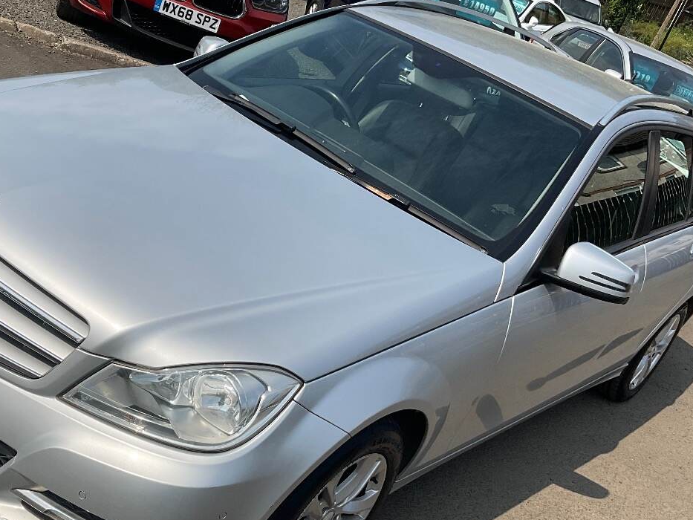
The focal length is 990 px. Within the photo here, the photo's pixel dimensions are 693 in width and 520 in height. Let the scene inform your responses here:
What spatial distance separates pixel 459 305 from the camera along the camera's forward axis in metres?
3.22

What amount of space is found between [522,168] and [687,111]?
5.70 feet

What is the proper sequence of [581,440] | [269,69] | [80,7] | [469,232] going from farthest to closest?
1. [80,7]
2. [581,440]
3. [269,69]
4. [469,232]

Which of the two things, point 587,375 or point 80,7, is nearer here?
point 587,375

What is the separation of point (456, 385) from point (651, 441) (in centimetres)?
267

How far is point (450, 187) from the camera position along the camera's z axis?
3719 millimetres

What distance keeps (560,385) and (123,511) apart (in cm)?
240

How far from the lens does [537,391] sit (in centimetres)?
407

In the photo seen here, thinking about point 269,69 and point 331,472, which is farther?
point 269,69

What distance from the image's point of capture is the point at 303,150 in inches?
147

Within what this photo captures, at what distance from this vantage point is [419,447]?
334cm

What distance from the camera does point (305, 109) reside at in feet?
13.2

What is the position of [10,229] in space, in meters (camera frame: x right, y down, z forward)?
(-0.93, -0.09, 2.70)

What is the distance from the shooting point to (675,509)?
16.0 ft

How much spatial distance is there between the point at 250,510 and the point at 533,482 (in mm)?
2330

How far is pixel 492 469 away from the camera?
180 inches

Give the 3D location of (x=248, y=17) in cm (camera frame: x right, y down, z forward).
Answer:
(-84, -208, 855)

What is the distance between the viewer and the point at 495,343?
343cm

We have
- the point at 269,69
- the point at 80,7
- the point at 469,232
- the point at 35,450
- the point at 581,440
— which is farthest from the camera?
the point at 80,7

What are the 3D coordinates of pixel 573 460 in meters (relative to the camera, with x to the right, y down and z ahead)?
(1.12, 0.99, 4.96)

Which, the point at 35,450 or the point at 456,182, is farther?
the point at 456,182

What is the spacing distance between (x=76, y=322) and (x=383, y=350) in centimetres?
89

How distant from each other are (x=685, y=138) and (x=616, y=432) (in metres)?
1.61
